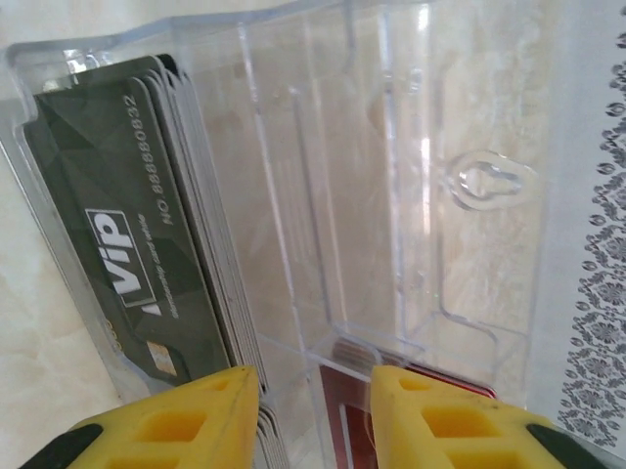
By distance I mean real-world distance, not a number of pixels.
point-to-point distance pixel x=426, y=192–pixel x=156, y=42: 17.7 cm
pixel x=225, y=140 to pixel x=409, y=351 straight line: 20.5 cm
pixel x=100, y=187 camera range: 9.0 cm
viewer distance to pixel x=409, y=351: 27.6 cm
pixel x=555, y=380 depth (from camera): 54.1 cm
pixel x=555, y=380 ↔ pixel x=100, y=187 distance: 63.6 cm
